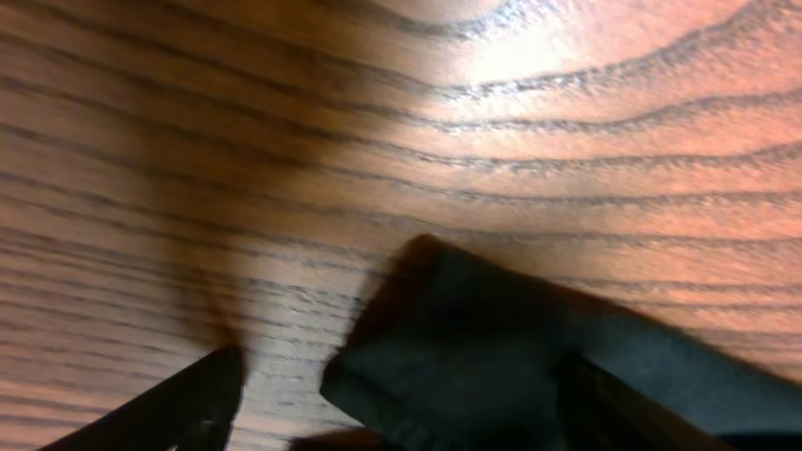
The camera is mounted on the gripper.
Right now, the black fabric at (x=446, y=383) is 1.4 centimeters from the gripper tips.
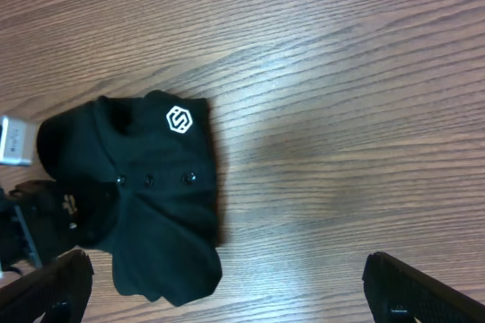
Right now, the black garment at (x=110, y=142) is 25.2 centimeters from the gripper tips.
